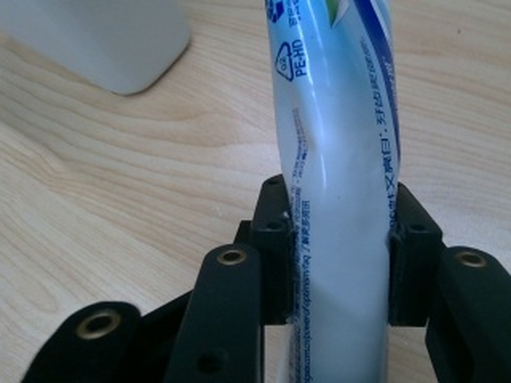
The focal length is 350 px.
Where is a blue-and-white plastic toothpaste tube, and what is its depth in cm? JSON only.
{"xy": [340, 160], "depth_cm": 7.5}
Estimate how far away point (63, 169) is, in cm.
20.5
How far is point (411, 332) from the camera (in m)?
0.153
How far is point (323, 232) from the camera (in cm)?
7.8
